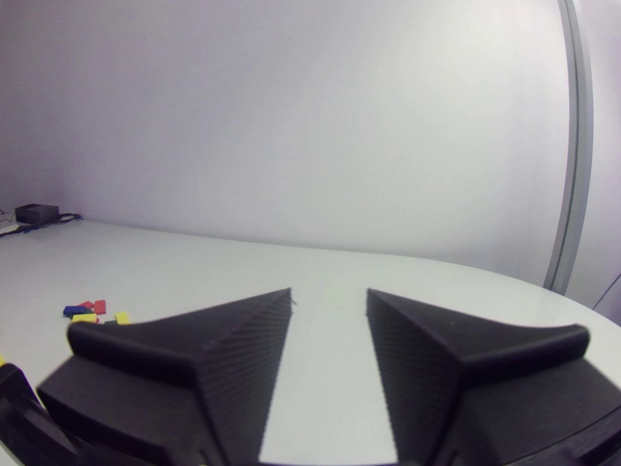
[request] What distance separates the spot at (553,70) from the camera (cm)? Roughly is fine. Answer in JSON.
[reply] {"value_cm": 58}
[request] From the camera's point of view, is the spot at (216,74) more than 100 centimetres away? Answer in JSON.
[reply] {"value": false}
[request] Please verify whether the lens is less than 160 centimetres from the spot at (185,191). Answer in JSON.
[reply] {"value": true}
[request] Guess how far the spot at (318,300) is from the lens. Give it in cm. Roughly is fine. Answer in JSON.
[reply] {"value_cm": 52}
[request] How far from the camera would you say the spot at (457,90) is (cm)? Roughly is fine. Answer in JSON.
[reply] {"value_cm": 65}
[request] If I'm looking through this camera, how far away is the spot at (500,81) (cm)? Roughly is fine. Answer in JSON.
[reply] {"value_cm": 63}
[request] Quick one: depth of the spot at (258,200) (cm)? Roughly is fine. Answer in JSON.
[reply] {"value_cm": 81}
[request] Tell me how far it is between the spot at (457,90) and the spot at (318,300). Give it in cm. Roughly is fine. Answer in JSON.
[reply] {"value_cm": 64}
